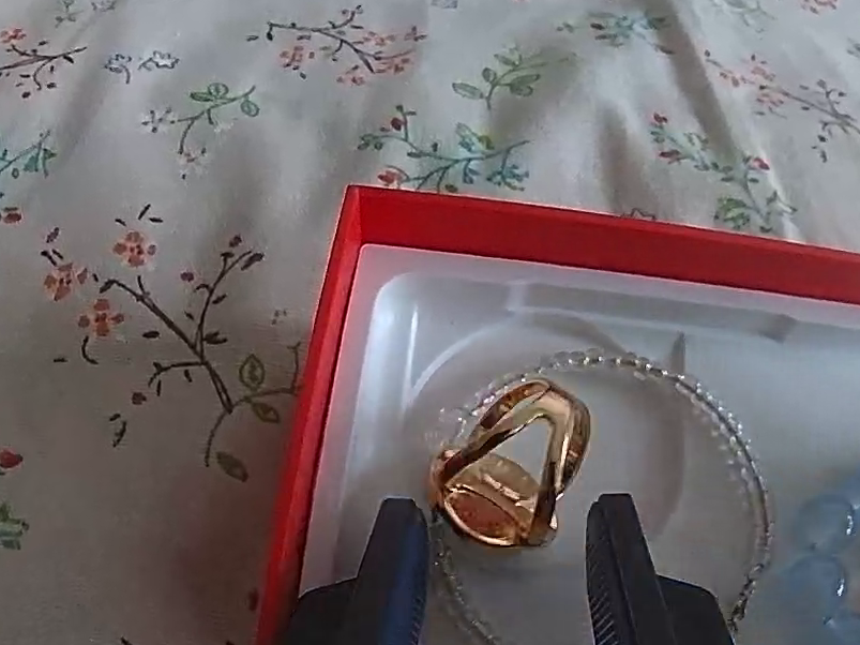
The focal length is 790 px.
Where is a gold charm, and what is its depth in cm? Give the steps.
Location: (492, 500)
Edge pixels: (463, 444), (570, 482)
Size in pixels = √((570 - 463)² + (482 - 444)²) = 114 px
True size ≈ 1.8 cm
Distance = focal length · true size / size in pixels = 790 · 1.8 / 114 = 12.5 cm
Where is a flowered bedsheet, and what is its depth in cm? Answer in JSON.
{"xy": [33, 56], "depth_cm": 21.2}
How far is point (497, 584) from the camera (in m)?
0.121
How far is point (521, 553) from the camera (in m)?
0.125
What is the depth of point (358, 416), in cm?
13.0
